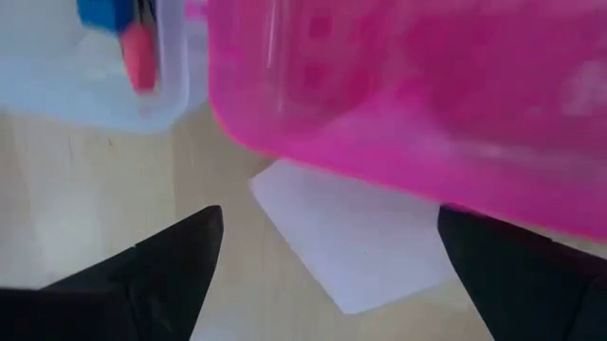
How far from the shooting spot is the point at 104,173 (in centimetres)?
15.3

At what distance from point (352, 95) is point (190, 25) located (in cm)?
5.7

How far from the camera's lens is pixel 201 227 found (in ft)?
0.296

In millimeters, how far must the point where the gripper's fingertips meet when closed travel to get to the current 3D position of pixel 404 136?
41

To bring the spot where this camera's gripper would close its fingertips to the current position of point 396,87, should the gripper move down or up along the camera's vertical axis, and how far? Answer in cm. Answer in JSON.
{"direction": "up", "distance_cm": 4.7}

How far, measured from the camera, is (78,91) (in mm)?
138

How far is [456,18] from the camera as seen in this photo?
94mm

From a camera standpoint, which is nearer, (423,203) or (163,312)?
(163,312)

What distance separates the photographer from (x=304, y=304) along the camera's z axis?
149mm

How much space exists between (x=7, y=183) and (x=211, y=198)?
128 mm

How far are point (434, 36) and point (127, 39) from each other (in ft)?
0.358

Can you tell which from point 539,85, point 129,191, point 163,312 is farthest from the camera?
point 129,191

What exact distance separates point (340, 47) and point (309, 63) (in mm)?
12

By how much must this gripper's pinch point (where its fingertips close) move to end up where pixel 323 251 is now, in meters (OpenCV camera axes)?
(-0.001, 0.018, 0.028)

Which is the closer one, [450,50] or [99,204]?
[450,50]

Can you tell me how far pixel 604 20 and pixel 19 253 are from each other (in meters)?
0.293

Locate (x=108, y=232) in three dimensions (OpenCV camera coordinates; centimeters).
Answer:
(-10.5, 3.4, 16.5)

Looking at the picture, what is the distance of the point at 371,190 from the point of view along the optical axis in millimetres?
124

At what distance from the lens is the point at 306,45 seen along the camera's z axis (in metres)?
0.109

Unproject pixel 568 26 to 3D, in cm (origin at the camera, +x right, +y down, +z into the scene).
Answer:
(7.6, -4.1, 8.6)

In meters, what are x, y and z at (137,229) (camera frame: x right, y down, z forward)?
(-0.086, 0.031, 0.159)

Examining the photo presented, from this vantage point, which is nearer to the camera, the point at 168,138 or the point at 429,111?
the point at 429,111

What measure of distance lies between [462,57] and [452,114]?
0.018 m

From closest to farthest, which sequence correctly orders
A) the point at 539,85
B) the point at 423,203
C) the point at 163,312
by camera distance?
the point at 163,312, the point at 539,85, the point at 423,203

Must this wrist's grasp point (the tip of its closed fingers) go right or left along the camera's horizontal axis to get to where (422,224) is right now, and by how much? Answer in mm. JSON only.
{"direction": "right", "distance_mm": 38}

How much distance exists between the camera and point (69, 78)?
0.139 metres

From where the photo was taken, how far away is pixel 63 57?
13.7 cm
